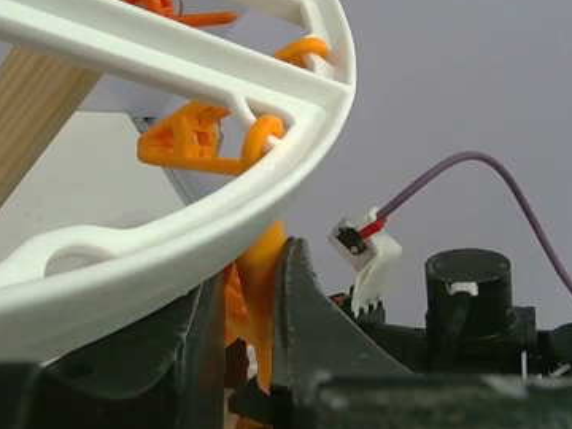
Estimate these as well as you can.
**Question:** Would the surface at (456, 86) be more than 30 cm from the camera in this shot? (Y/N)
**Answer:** Y

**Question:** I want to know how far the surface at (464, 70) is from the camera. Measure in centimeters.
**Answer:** It's 77.6 cm away.

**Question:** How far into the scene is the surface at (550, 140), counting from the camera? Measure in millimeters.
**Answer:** The surface at (550, 140) sits about 732 mm away.

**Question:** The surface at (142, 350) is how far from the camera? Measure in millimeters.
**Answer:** The camera is 81 mm from the surface at (142, 350).

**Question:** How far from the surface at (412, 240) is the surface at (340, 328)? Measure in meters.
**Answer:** Around 0.757 m.

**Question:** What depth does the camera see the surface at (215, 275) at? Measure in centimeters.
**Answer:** Close to 11.5 cm.

